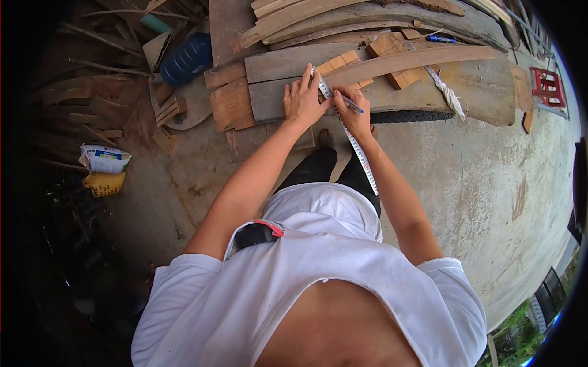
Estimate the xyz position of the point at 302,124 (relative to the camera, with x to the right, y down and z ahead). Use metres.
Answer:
(0.005, -0.123, 0.370)

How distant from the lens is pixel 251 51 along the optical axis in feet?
1.57

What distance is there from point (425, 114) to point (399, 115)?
0.338 feet

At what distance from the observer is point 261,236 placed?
198 mm

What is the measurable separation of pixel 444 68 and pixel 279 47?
1.707 feet

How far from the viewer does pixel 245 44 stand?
40.9cm

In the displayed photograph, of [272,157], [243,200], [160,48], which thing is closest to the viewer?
[243,200]

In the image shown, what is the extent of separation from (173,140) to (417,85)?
171.7 centimetres

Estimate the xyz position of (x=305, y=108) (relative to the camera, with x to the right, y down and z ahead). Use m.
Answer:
(0.012, -0.166, 0.380)

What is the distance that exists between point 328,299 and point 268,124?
52.6 cm

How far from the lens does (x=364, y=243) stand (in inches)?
7.54

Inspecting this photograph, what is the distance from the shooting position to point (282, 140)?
348 mm

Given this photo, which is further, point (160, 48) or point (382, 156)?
point (160, 48)

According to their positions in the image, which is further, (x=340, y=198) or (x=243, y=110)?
(x=243, y=110)

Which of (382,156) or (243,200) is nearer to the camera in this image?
(243,200)

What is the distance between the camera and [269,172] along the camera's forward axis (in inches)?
12.32

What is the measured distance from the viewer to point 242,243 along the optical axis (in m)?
0.20

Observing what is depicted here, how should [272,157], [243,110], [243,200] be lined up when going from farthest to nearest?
[243,110]
[272,157]
[243,200]

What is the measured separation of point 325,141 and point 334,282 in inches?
40.47

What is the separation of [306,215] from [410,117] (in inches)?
20.66

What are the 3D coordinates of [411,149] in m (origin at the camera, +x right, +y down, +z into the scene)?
(0.737, -0.240, 1.075)

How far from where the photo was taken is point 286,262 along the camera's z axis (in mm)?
173

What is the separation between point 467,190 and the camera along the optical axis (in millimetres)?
1047
